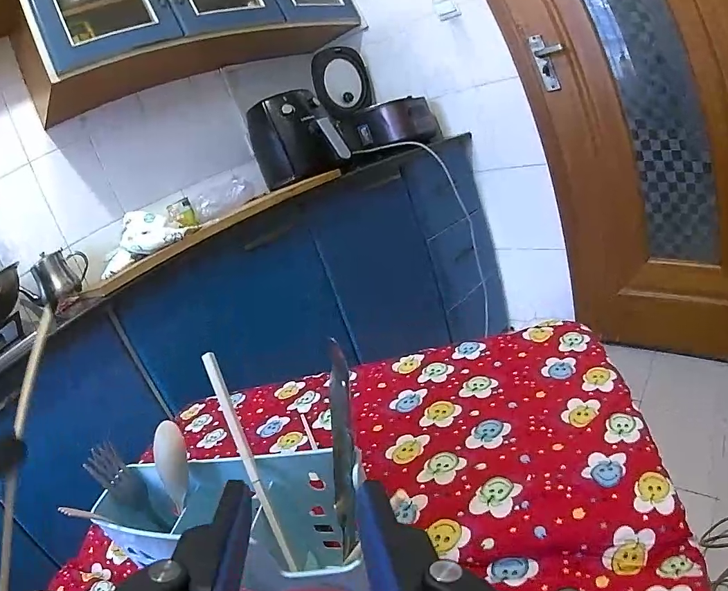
Would you say the red smiley tablecloth at [508, 458] is behind the surface at [559, 189], depth-wise, from the camera's view?
1) No 2) Yes
-> 1
Roughly how far is the surface at [60, 106] from the red smiley tablecloth at [508, 458] in the actual scene?
1) 87.9 inches 2) 49.4 inches
-> 2
Does the surface at [589, 497] sit beyond the 20 inches mark from the camera?
1) Yes 2) No
-> 2
What's the range from the camera to the surface at [60, 106]?
1) 33.7 inches 2) 17.2 inches
-> 1
How far would I have to move to get from the surface at [242, 221] to the surface at [391, 207] in a straight line?
1) 17.9 inches 2) 33.0 inches 3) 9.7 inches
-> 1
Estimate how far from the lens the surface at [391, 207] is.
1) 20.8 inches 2) 45.2 inches 3) 9.6 inches 4) 4.4 inches
-> 2
Looking at this photo, is the surface at [636, 252] or the surface at [242, 221] farther from where the picture was taken?
1) the surface at [242, 221] 2) the surface at [636, 252]
-> 2
What is the direct line distance between the surface at [559, 189] and the surface at [429, 144]?
1) 24.3 inches 2) 34.6 inches 3) 17.1 inches
-> 3
